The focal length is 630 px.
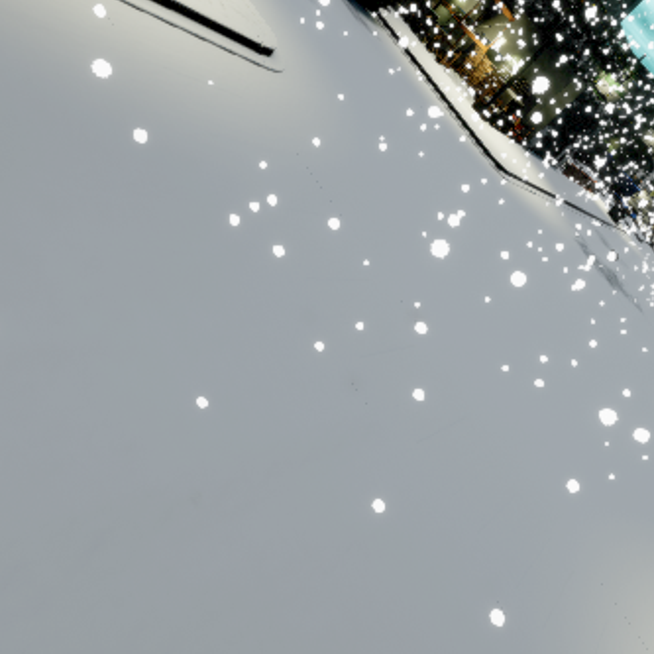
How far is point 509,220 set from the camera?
74.3 ft

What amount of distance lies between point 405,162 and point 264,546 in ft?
45.3

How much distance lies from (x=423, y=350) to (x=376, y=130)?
29.3ft

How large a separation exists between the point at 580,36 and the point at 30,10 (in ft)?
167

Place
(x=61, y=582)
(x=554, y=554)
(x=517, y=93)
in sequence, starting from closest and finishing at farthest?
(x=61, y=582)
(x=554, y=554)
(x=517, y=93)

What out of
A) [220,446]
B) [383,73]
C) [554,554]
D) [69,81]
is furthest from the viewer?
[383,73]

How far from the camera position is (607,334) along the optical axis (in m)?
22.4

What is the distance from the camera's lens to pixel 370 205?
1305 centimetres

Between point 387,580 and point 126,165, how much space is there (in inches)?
221

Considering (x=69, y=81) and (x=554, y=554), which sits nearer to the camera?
(x=69, y=81)

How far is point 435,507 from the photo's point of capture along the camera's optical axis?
24.8 feet

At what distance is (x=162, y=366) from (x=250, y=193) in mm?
4309

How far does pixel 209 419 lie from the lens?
5987 mm

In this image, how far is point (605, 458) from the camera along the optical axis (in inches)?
526

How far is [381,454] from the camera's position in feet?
24.7

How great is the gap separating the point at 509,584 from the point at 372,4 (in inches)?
1101

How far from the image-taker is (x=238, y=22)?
1369 cm

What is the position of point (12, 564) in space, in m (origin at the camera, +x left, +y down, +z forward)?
(1.95, 1.50, 4.01)

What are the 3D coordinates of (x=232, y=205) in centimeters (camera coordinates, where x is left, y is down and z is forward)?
(127, -166, 900)

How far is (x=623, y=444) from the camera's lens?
1500cm

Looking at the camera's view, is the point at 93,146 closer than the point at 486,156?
Yes

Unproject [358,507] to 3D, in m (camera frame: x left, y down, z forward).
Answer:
(-0.35, 1.94, 6.58)

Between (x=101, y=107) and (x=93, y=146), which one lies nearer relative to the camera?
(x=93, y=146)
